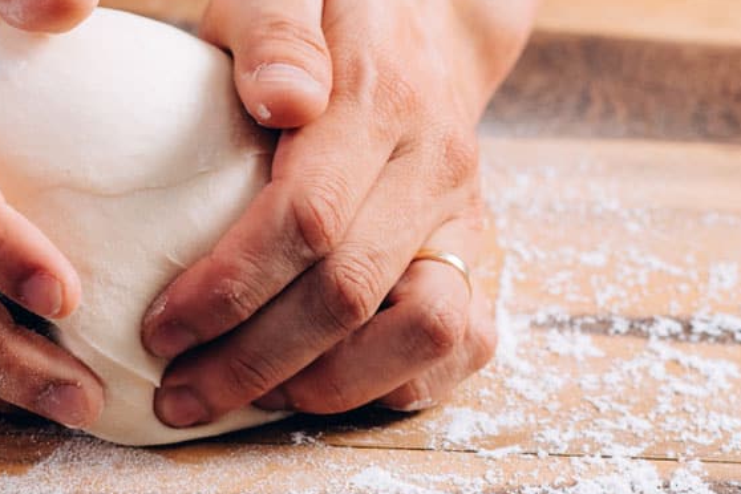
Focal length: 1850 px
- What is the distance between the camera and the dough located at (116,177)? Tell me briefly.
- 22.9 inches from the camera.
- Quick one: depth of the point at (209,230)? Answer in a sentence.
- The depth is 23.0 inches.
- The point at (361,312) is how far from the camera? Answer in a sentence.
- Its depth is about 22.4 inches.
